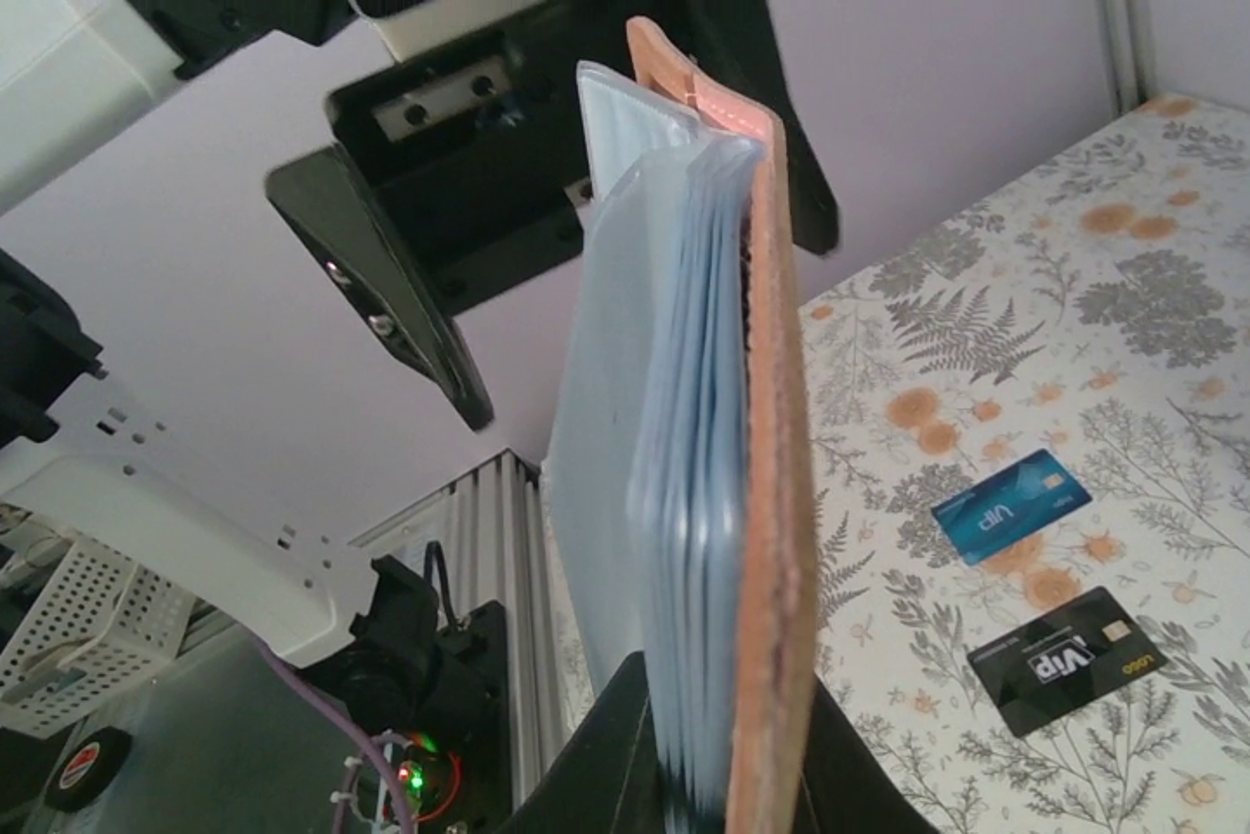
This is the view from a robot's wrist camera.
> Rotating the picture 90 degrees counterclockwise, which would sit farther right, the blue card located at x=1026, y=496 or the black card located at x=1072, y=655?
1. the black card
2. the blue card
1
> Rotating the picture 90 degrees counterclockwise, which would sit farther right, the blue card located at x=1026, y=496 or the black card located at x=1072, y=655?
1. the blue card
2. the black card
2
